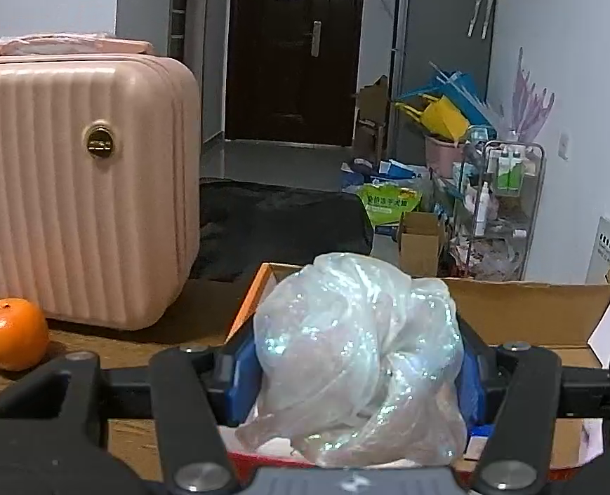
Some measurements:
[request] How much distance separates the camera from the surface at (x=474, y=28) (meters)? Leave out the unit.
[reply] 2.64
[request] Compute the depth of the surface at (x=5, y=103) in camera coordinates. Measure in meters. Leave out the unit.
[reply] 0.37
[request] please estimate depth for the surface at (x=24, y=132)
Measure in meters. Leave out the unit.
[reply] 0.38
[request] Estimate the distance that separates the surface at (x=5, y=103) and the surface at (x=389, y=131). Measure in meters. Leave out the unit.
[reply] 2.74
[request] How far do you reckon the surface at (x=24, y=132) is from the surface at (x=474, y=28) (meters)? Leave out the unit.
[reply] 2.79
[request] Report the depth value at the surface at (x=132, y=51). Measure in meters. Leave out the unit.
[reply] 0.43
[request] What is the true 3D distance from the surface at (x=547, y=181) to the surface at (x=472, y=120) (meters)? Leave out the unit.
[reply] 0.64
[request] Depth reading at the surface at (x=472, y=120) (meters)? Leave out the unit.
[reply] 2.35
